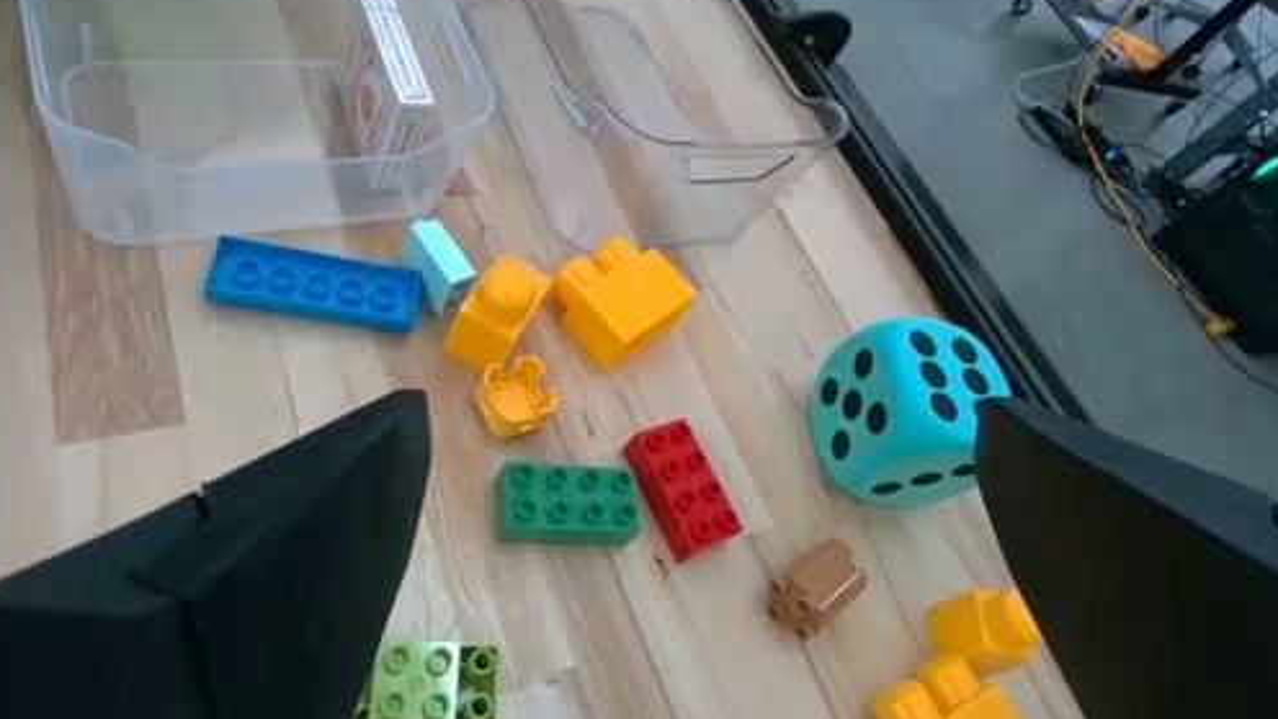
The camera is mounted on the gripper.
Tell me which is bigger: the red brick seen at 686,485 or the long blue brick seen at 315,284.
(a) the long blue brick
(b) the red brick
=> (a)
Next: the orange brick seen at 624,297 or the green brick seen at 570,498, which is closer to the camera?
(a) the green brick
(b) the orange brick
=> (a)
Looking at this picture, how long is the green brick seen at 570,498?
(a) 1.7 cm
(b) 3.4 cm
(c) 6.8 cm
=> (c)
